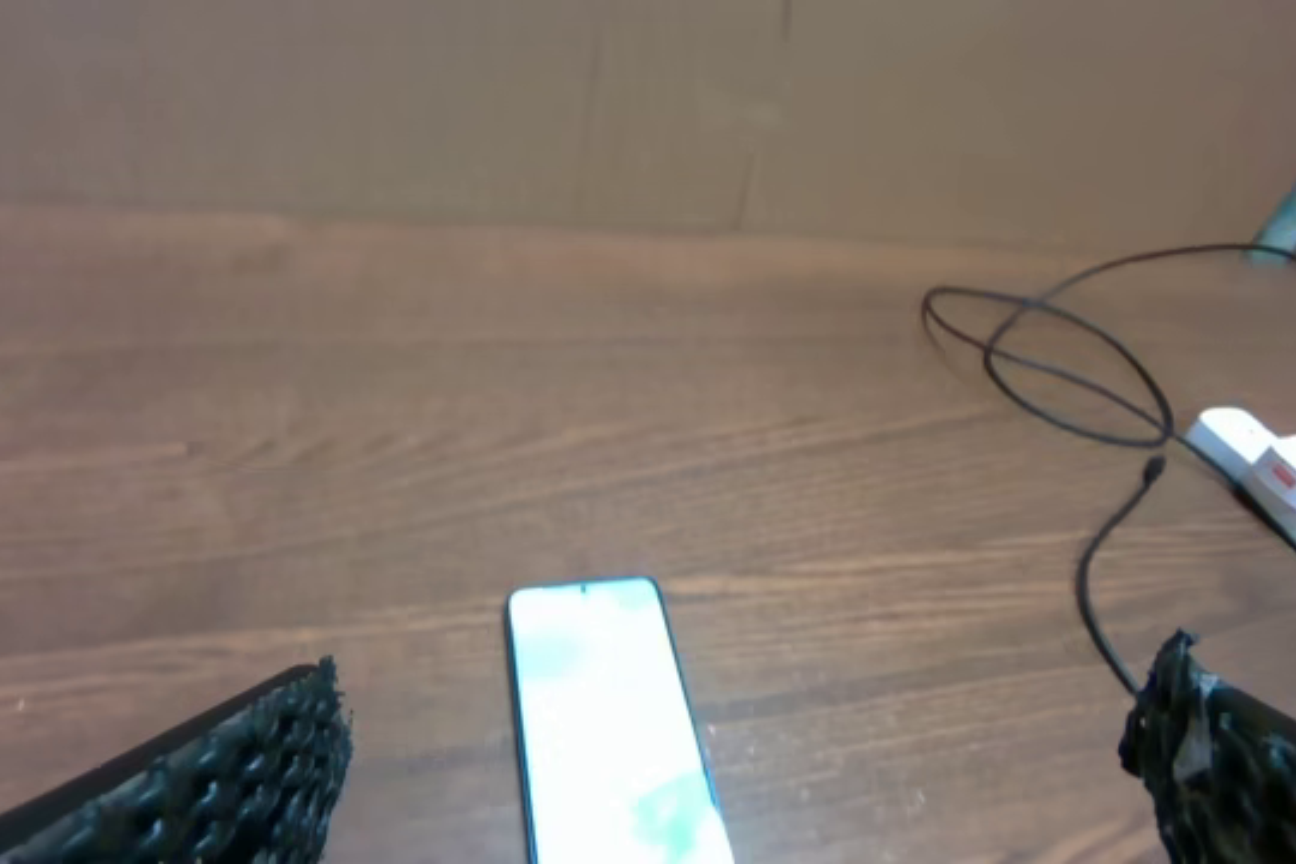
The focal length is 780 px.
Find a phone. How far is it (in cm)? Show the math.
Location: (622, 805)
Endpoints: (516, 737), (693, 718)
Apparent size = sqrt((693 - 516)**2 + (737 - 718)**2) = 178 px
Real size ~ 7.6 cm
Distance from the camera = focal length * real size / apparent size = 780 * 7.6 / 178 = 33.3 cm
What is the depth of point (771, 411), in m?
0.53
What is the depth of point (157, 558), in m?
0.35
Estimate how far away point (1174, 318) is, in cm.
77.6
